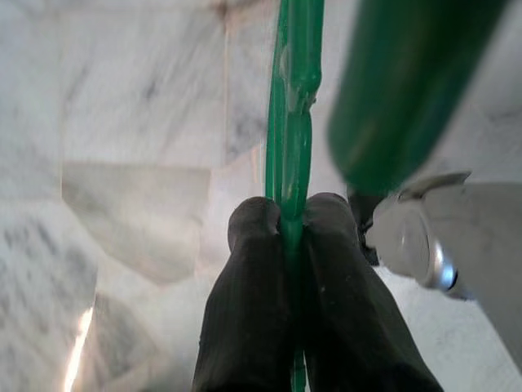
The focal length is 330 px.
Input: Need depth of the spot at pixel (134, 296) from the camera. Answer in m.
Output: 0.717 meters
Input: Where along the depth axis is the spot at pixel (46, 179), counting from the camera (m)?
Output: 0.722 meters
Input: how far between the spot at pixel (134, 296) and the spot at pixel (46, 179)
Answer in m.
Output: 0.325 meters
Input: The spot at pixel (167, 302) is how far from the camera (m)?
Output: 0.705 meters
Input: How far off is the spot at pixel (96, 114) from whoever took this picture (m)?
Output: 0.693 meters
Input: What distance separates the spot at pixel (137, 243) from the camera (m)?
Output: 0.696 meters
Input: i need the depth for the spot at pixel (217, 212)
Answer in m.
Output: 0.661 meters
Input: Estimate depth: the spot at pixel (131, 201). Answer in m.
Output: 0.688 meters
